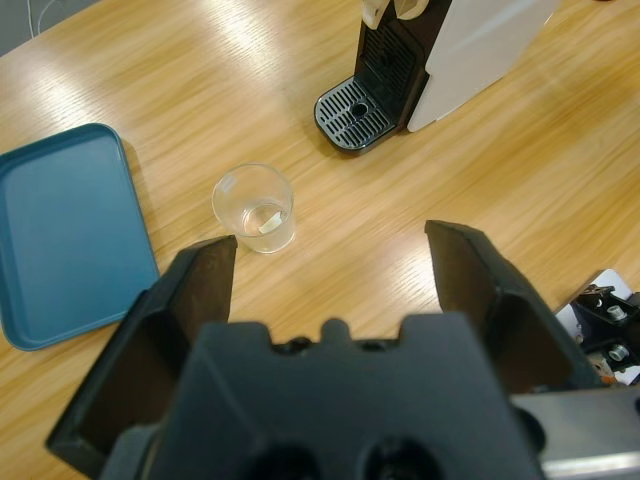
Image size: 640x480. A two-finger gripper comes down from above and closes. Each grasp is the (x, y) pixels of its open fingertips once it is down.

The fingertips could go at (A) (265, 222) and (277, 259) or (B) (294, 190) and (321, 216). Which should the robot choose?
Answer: A

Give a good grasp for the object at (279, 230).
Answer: [[262, 208], [280, 258]]

